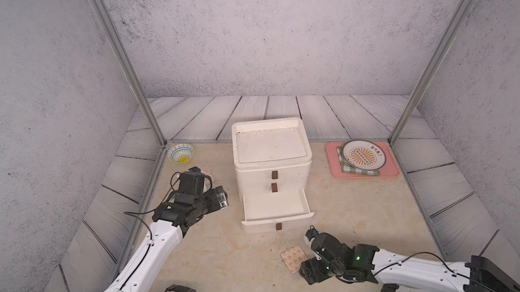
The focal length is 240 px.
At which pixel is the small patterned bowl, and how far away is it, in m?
(181, 153), 1.172 m
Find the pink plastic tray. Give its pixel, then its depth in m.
(333, 164), 1.132 m
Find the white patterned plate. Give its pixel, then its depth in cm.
(362, 154), 116.0 cm
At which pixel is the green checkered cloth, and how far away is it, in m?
(346, 166), 1.105 m
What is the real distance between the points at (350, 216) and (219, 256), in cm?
52.9
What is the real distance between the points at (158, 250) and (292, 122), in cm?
64.7
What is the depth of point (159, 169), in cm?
115.6
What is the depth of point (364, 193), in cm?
103.9
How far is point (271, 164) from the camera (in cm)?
82.4
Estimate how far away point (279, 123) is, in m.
0.935
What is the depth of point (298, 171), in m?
0.852
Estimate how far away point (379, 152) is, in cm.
115.5
